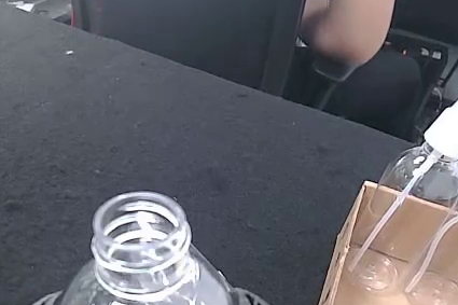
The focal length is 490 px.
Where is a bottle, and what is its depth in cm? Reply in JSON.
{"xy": [427, 171], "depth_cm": 31.1}
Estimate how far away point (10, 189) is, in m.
0.42
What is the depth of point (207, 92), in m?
0.56
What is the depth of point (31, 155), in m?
0.46
